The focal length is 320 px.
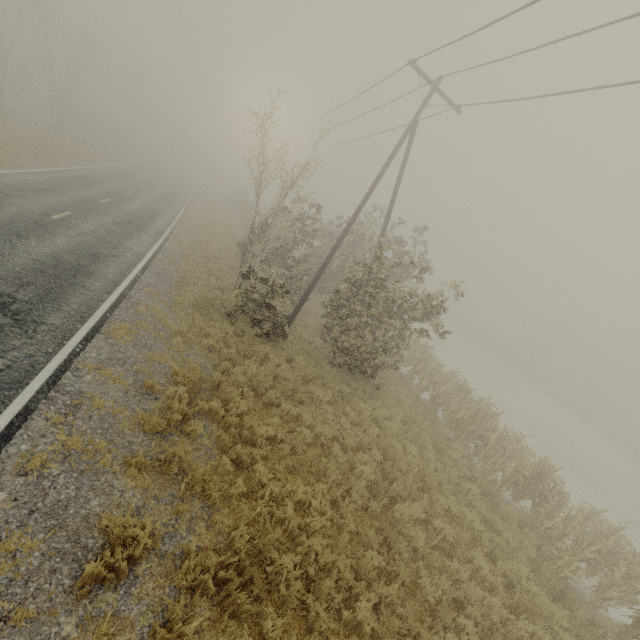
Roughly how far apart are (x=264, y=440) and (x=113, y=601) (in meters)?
4.08

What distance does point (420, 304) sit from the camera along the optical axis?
39.3 ft

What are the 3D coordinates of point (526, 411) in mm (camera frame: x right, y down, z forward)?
(17292, 7662, 26797)

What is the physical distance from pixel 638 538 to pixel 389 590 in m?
17.0

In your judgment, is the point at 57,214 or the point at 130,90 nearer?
the point at 57,214

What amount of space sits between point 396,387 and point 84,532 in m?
13.2

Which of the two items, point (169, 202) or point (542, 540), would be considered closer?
point (542, 540)

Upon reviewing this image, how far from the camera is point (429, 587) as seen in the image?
245 inches

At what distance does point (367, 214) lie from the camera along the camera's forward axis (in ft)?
71.3

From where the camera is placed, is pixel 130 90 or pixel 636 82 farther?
pixel 130 90

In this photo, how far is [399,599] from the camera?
588 cm

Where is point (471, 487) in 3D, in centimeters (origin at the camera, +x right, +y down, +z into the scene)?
(481, 532, 1016)

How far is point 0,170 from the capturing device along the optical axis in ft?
51.4

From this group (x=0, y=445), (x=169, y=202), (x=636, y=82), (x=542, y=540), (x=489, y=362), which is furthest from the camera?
(x=489, y=362)

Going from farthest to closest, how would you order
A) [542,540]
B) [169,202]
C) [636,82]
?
[169,202] → [542,540] → [636,82]

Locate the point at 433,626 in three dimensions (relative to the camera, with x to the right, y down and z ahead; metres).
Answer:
(2.12, 5.71, 5.96)

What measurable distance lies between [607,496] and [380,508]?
18.2m

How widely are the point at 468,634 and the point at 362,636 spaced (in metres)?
2.50

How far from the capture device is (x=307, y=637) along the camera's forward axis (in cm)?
470

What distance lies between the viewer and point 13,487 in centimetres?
468

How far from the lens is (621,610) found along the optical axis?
9695 millimetres

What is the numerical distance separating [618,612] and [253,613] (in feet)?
38.6
